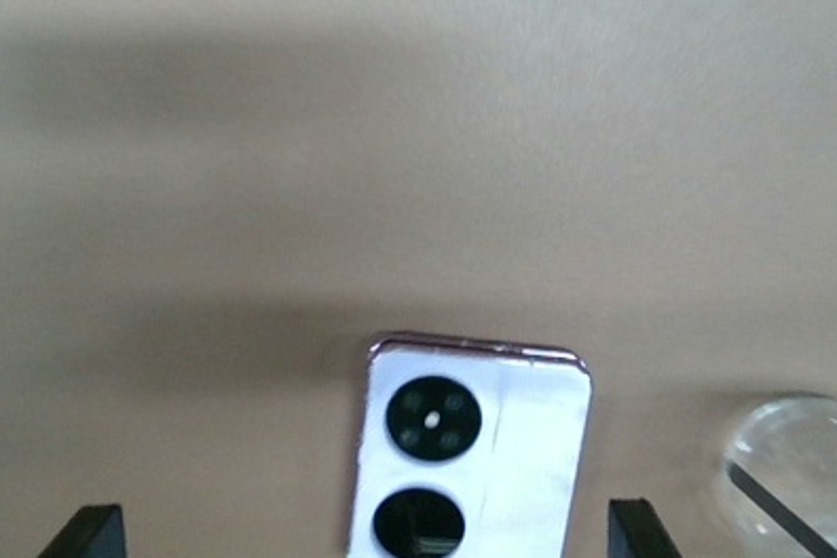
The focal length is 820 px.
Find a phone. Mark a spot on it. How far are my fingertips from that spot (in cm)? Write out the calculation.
Where the fingertips would meet: at (367, 514), depth ≈ 16.4 cm
Phone: at (463, 459), depth ≈ 27.4 cm
Forward = object depth − fingertip depth = 27.4 − 16.4 = 11.0 cm
Right of the fingertips ≈ 2.5 cm
Down from the fingertips ≈ 2.2 cm
Straight-line distance = √(forward² + right² + down²) = √(11.0² + 2.5² + 2.2²) = 11.5 cm
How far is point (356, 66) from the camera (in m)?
0.26
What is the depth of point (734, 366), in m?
0.28
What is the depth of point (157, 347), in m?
0.28
